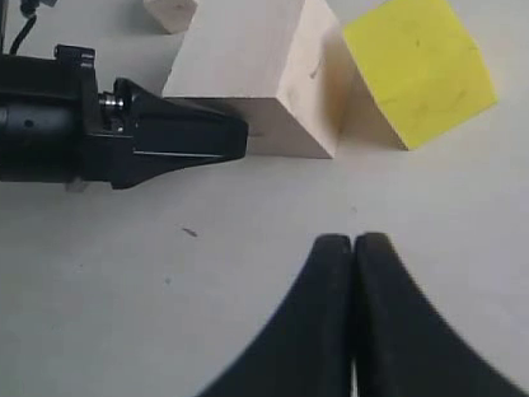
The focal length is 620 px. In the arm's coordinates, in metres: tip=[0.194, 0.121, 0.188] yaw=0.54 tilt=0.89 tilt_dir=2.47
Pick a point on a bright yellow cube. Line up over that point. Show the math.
Bright yellow cube: at (419, 60)
Spot straight below the gripper: (520, 368)
Offset right in the picture ≈ -0.029 m
Offset up in the picture ≈ 0.149 m
Picture right, in the arm's axes = (cos(yaw), sin(yaw)) = (cos(0.54), sin(0.54)) = (0.858, 0.514)
Picture up, in the arm's axes = (-sin(yaw), cos(yaw)) = (-0.514, 0.858)
Move = offset right × picture right + offset up × picture up = -0.029 × (0.858, 0.514) + 0.149 × (-0.514, 0.858) = (-0.101, 0.113) m
Goal = tip + move = (0.194, 0.121) + (-0.101, 0.113) = (0.093, 0.234) m
Distance to move = √((-0.101)² + 0.113²) = 0.152 m
Lined up before moving (within 0.02 m)? 0.152 ≥ 0.02, so no
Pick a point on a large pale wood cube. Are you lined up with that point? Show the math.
Large pale wood cube: at (263, 55)
Spot straight below the gripper: (520, 368)
Offset right in the picture ≈ -0.112 m
Offset up in the picture ≈ 0.161 m
Picture right, in the arm's axes = (cos(yaw), sin(yaw)) = (cos(0.54), sin(0.54)) = (0.858, 0.514)
Picture up, in the arm's axes = (-sin(yaw), cos(yaw)) = (-0.514, 0.858)
Move = offset right × picture right + offset up × picture up = -0.112 × (0.858, 0.514) + 0.161 × (-0.514, 0.858) = (-0.179, 0.081) m
Goal = tip + move = (0.194, 0.121) + (-0.179, 0.081) = (0.015, 0.202) m
Distance to move = √((-0.179)² + 0.081²) = 0.196 m
Lined up (within 0.02 m)? 0.196 ≥ 0.02, so no
